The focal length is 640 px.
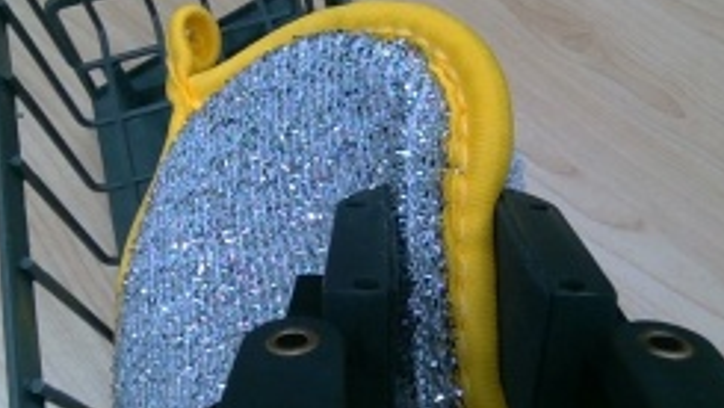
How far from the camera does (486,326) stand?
89 mm

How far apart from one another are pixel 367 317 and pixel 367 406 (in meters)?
0.01

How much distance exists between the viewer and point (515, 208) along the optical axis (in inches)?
3.62

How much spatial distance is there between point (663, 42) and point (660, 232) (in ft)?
0.34

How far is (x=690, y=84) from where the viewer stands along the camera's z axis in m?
0.28

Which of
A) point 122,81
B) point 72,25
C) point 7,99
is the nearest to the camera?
point 7,99

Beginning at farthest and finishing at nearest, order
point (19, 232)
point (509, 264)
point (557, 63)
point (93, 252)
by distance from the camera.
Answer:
point (557, 63) > point (93, 252) > point (19, 232) > point (509, 264)

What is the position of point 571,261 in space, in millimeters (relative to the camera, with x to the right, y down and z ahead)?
(26, 7, 78)

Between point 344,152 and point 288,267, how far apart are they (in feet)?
0.07

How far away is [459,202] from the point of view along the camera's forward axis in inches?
3.68

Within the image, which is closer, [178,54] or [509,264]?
[509,264]

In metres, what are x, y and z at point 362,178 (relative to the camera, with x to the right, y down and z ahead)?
(0.000, -0.004, 0.101)

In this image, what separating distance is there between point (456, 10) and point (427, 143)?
8.96 inches

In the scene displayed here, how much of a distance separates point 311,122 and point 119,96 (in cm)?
17.4

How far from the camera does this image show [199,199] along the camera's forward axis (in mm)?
126

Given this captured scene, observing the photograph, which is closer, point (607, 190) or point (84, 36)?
point (607, 190)

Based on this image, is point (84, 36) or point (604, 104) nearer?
point (604, 104)

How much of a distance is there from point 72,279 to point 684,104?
258 millimetres

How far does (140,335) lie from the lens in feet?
0.42

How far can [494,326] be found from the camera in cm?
8.9

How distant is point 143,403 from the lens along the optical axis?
12.3 centimetres

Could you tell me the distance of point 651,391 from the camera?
0.201ft

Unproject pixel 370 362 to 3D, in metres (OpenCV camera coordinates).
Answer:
(0.001, 0.019, 0.076)
